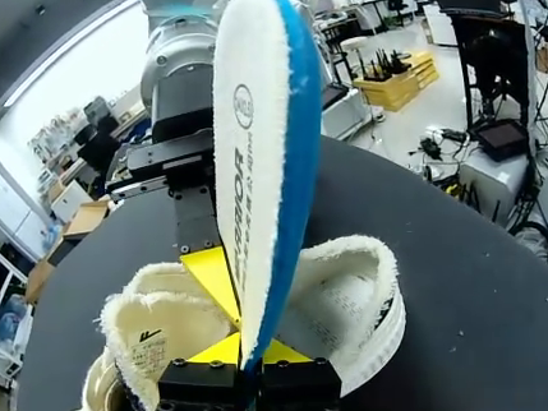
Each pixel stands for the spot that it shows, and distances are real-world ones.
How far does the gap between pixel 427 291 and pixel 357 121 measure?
176.9 cm

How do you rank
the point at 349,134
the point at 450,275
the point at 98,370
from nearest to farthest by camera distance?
the point at 98,370
the point at 450,275
the point at 349,134

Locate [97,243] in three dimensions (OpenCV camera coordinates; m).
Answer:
(-0.366, 0.070, 0.474)

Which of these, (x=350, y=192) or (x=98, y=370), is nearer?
(x=98, y=370)

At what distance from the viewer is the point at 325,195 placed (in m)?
0.266

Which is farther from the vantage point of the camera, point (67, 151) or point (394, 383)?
point (67, 151)

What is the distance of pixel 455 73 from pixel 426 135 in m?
1.388

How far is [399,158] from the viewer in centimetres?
146.4

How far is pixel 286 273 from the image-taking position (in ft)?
0.194

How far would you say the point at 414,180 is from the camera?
23.0cm

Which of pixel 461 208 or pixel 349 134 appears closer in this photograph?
pixel 461 208

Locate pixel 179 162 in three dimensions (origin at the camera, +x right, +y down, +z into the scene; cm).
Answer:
(-5.2, -2.5, 14.3)

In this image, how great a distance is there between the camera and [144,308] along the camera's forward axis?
11.1 cm

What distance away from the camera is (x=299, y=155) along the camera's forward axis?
0.047 metres

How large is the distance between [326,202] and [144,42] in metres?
4.768

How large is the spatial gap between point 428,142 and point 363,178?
1454mm

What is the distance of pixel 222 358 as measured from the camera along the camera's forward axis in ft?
0.283

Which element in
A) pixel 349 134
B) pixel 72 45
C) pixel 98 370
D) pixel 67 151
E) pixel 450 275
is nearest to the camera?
pixel 98 370

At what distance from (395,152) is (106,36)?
4549mm

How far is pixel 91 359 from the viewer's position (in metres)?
0.224

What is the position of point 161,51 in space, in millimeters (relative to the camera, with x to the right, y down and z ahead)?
(-90, -133, 187)

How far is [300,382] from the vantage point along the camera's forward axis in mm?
68

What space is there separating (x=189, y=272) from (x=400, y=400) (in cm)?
13.4
